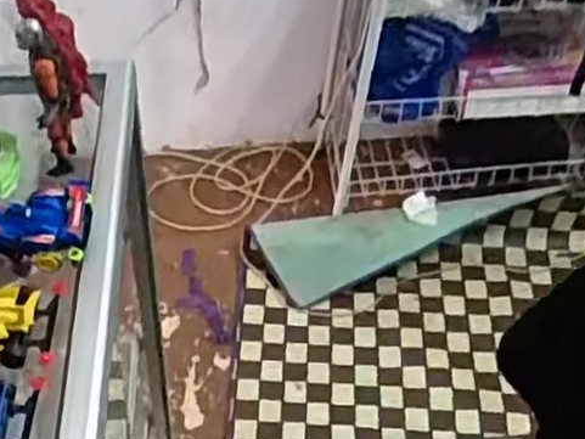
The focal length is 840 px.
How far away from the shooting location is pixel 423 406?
1.95 meters

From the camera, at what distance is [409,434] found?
1.91 meters

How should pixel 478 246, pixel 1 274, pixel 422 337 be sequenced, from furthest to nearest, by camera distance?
pixel 478 246 > pixel 422 337 > pixel 1 274

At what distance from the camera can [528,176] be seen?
89.15 inches

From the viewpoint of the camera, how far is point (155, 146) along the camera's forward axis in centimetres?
249.8

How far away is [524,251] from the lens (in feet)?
7.61

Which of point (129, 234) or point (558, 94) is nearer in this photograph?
point (129, 234)

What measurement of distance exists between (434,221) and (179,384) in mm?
756

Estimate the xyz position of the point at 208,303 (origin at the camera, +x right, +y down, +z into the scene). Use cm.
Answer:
(-21.6, 21.6, 213.7)

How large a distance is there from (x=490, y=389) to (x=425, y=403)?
156 mm

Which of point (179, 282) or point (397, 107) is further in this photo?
point (179, 282)

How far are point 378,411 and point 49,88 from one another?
1371 mm

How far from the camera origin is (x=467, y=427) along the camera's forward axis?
1.93 meters

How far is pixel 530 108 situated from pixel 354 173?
43.9cm

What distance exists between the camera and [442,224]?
84.48 inches

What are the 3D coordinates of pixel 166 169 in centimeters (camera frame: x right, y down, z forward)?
(-38.6, -15.0, 254.9)

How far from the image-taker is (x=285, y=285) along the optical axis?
2190mm

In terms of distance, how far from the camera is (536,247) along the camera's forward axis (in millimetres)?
2315

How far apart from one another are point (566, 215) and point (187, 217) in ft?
3.26

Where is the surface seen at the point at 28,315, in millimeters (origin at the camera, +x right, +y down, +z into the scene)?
(-214, 77, 654)

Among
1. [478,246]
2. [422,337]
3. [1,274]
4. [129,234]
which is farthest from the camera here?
[478,246]

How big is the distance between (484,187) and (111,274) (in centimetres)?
123.7
